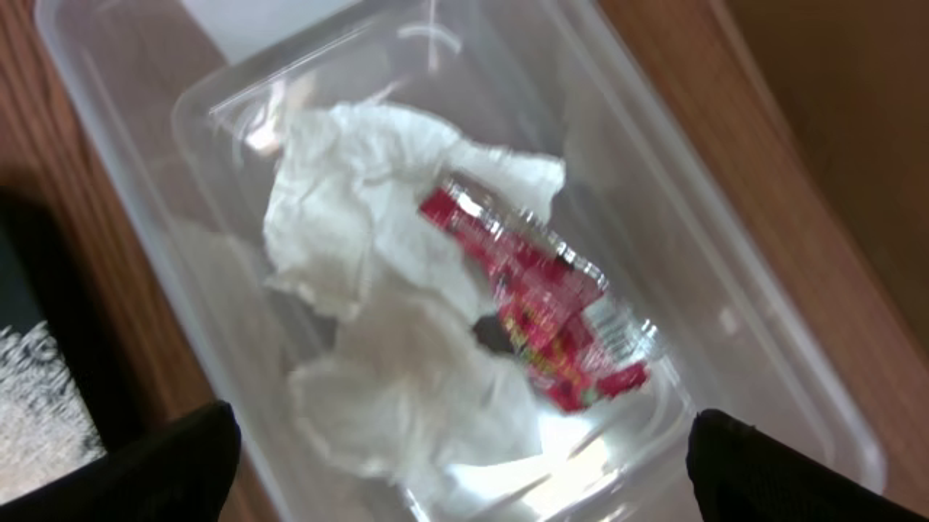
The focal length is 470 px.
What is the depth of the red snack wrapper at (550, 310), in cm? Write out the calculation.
Physical span: about 13.8 cm
Opposite edges: (435, 189), (627, 391)
Span in the image = sqrt((627 - 435)^2 + (391 - 189)^2) = 279 px
Depth = focal length * physical span / span in the image = 470 * 13.8 / 279 = 23.2 cm
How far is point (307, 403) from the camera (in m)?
0.250
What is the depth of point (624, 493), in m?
0.264
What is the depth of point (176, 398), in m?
0.263
